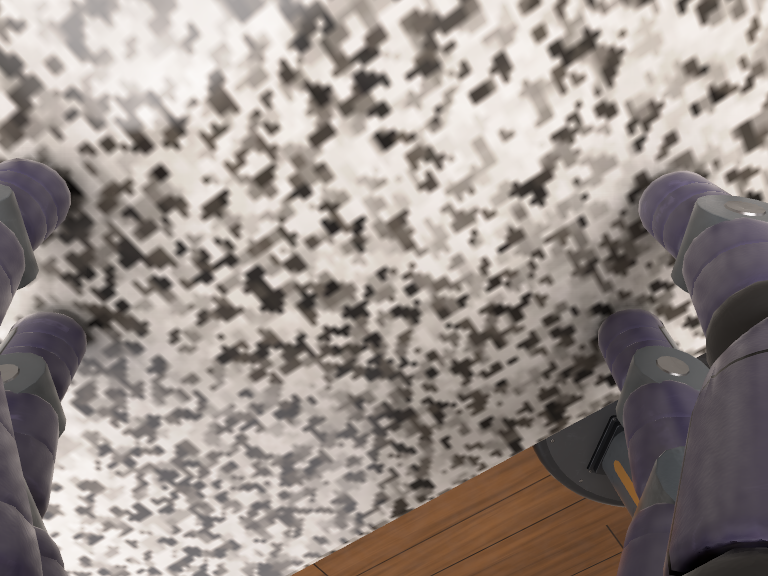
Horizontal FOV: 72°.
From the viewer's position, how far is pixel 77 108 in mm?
135

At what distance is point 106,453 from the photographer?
184mm

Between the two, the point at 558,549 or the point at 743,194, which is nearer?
the point at 743,194

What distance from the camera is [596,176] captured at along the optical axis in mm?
152

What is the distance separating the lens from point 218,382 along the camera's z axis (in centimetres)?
17.4

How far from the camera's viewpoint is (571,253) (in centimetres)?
16.2

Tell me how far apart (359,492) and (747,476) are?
16.4 centimetres

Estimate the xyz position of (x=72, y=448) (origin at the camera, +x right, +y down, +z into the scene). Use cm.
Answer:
(-10.6, 5.5, 18.2)

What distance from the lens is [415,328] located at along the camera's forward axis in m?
0.170

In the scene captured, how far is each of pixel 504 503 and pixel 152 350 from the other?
149.3 centimetres

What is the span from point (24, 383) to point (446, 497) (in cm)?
146.2

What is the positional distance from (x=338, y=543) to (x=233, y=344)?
0.322 feet

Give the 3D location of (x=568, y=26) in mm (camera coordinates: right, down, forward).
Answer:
(47, -66, 135)

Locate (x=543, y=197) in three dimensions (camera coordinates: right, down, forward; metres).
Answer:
(0.046, -0.026, 0.154)

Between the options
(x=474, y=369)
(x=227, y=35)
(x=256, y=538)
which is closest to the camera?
(x=227, y=35)

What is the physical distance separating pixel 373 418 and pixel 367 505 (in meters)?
0.042

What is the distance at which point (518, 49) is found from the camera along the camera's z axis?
0.136 metres

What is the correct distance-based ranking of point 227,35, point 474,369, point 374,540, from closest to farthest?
point 227,35 → point 474,369 → point 374,540

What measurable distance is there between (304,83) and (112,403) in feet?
0.394

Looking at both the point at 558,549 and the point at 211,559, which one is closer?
the point at 211,559

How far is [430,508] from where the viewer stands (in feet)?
4.825

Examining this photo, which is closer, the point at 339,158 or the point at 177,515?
the point at 339,158

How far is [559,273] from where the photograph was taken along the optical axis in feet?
0.542
